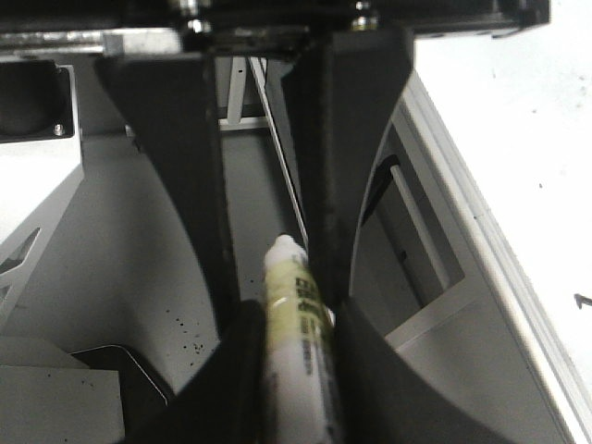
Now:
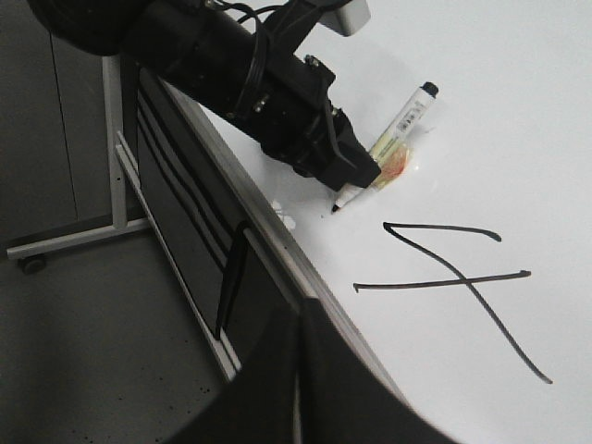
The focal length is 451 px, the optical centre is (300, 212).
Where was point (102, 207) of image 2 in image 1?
[219, 98]
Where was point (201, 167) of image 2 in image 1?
hidden
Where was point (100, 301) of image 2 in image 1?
hidden
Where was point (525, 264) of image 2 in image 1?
out of view
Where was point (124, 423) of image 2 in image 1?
[213, 313]
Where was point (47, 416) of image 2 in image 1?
[146, 291]
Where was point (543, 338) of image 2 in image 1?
out of view
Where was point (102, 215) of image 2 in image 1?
[218, 107]
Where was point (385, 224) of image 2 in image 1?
out of view
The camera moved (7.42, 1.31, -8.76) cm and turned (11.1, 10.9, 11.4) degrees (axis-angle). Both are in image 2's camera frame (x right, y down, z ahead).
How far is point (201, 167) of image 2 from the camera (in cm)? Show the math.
In image 1: hidden, so can't triangulate
Estimated depth: about 63.0 cm
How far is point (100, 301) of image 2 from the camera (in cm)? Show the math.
In image 1: hidden, so can't triangulate
Estimated depth: about 124.5 cm
